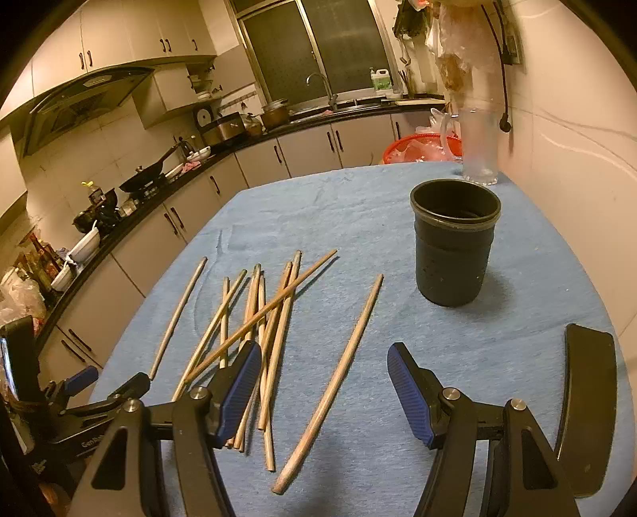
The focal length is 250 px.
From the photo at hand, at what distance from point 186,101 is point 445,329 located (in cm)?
207.4

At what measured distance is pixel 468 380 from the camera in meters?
0.162

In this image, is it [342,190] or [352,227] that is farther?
[342,190]

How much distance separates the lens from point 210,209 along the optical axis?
4.370ft

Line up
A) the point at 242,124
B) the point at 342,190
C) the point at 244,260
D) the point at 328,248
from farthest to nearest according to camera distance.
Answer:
the point at 242,124 > the point at 342,190 > the point at 244,260 > the point at 328,248

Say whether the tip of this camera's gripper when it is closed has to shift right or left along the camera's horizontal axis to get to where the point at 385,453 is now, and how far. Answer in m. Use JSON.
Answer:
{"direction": "right", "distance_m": 0.045}

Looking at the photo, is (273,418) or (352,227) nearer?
(273,418)

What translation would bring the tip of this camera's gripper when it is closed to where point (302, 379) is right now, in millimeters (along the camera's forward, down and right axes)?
(76, 51, -18)

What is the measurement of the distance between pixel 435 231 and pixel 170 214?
49.68 inches

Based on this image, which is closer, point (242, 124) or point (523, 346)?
point (523, 346)

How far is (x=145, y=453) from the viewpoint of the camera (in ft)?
0.154

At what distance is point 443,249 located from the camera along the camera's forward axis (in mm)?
181

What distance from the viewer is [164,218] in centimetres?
100.8

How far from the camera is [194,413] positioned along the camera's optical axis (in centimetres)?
6.3

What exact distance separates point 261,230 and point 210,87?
2183 mm

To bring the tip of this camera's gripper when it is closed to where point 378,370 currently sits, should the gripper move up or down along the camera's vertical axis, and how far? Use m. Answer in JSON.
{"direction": "down", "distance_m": 0.040}

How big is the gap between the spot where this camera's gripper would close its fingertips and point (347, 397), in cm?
8.2

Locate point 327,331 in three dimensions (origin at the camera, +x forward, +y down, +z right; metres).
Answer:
(0.237, 0.050, 0.005)

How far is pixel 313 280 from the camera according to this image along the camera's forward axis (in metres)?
0.298

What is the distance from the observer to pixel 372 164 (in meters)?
1.406

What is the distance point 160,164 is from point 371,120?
128.0cm

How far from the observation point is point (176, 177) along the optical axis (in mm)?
1217

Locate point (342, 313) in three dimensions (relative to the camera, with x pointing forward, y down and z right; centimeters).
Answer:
(25.0, 3.3, 2.1)

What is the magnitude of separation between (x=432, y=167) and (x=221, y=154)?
1428 millimetres

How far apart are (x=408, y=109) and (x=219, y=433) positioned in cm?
154.6

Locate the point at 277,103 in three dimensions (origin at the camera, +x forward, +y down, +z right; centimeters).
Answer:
(150.2, -137.4, -34.6)

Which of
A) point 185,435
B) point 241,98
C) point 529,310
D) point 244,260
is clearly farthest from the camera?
point 241,98
